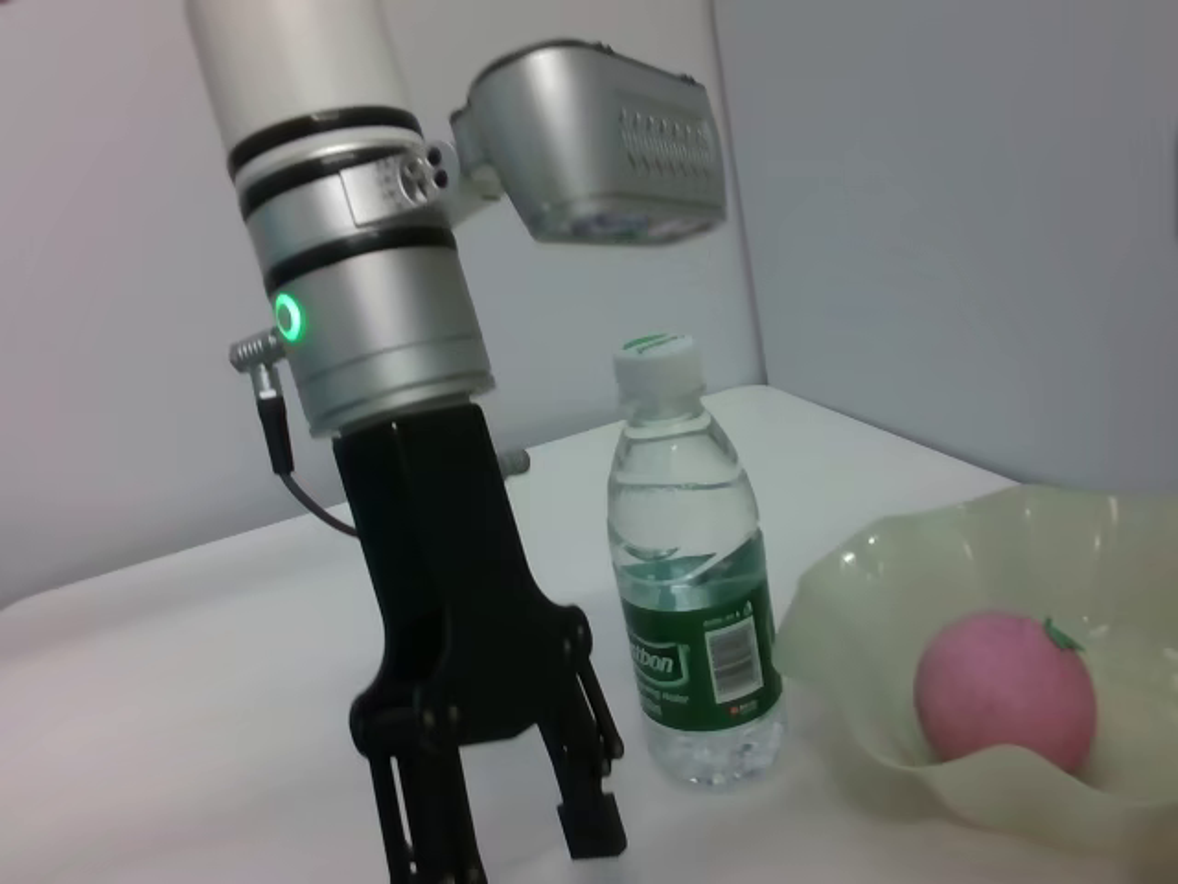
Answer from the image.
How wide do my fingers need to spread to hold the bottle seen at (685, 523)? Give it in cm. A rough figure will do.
I'd estimate 6 centimeters.

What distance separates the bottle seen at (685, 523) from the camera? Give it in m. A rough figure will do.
The bottle seen at (685, 523) sits about 0.41 meters away.

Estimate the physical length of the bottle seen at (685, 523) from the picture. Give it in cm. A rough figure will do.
It comes to about 18 centimeters.

